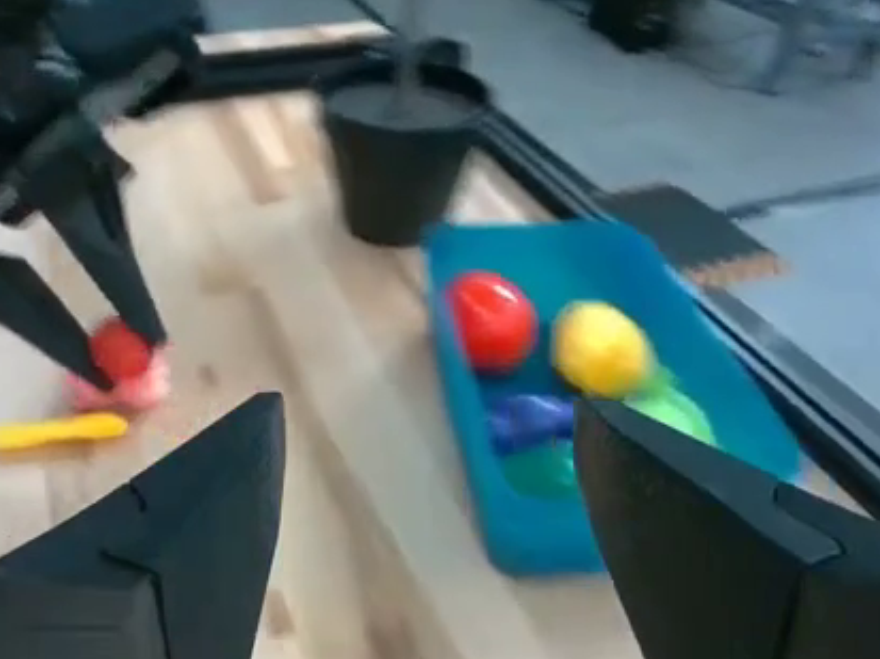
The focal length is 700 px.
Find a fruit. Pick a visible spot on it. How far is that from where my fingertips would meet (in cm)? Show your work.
Where the fingertips would meet: pixel (447, 422), depth ~ 10.9 cm
Fruit: pixel (493, 308), depth ~ 36.6 cm
Forward = object depth - fingertip depth = 36.6 - 10.9 = 25.7 cm
Right of the fingertips ~ 4.9 cm
Down from the fingertips ~ -1.7 cm
Straight-line distance = sqrt(forward**2 + right**2 + down**2) = sqrt(25.7**2 + 4.9**2 + (-1.7)**2) = 26.2 cm
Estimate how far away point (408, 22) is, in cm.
42.3
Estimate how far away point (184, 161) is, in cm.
56.8
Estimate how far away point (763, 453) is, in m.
0.287
